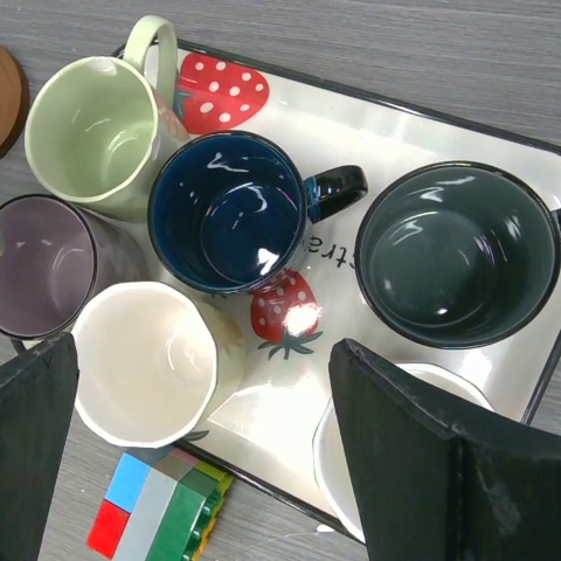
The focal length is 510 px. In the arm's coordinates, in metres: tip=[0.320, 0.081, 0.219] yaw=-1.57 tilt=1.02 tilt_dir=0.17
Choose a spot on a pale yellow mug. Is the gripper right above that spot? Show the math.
Pale yellow mug: at (143, 362)
Going straight down, the gripper lands at: (284, 348)
Error right in the image ≈ -0.073 m
Error up in the image ≈ -0.008 m
Image right, in the arm's axes = (cos(yaw), sin(yaw)) = (cos(-1.57), sin(-1.57)) = (0.001, -1.000)
Image up, in the arm's axes = (-sin(yaw), cos(yaw)) = (1.000, 0.001)
Move = error right × image right + error up × image up = -0.073 × (0.001, -1.000) + (-0.008) × (1.000, 0.001) = (-0.008, 0.073) m
Target = tip + move = (0.320, 0.081) + (-0.008, 0.073) = (0.312, 0.154) m
Distance to move = √((-0.008)² + 0.073²) = 0.073 m
Lined up (within 0.02 m)? 0.073 ≥ 0.02, so no
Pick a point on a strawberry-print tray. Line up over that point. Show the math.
Strawberry-print tray: at (436, 129)
Going straight down, the gripper lands at: (284, 348)
Error right in the image ≈ 0.101 m
Error up in the image ≈ 0.139 m
Image right, in the arm's axes = (cos(yaw), sin(yaw)) = (cos(-1.57), sin(-1.57)) = (0.001, -1.000)
Image up, in the arm's axes = (-sin(yaw), cos(yaw)) = (1.000, 0.001)
Move = error right × image right + error up × image up = 0.101 × (0.001, -1.000) + 0.139 × (1.000, 0.001) = (0.139, -0.101) m
Target = tip + move = (0.320, 0.081) + (0.139, -0.101) = (0.459, -0.020) m
Distance to move = √(0.139² + (-0.101)²) = 0.172 m
Lined up before the move (within 0.02 m)? 0.172 ≥ 0.02, so no
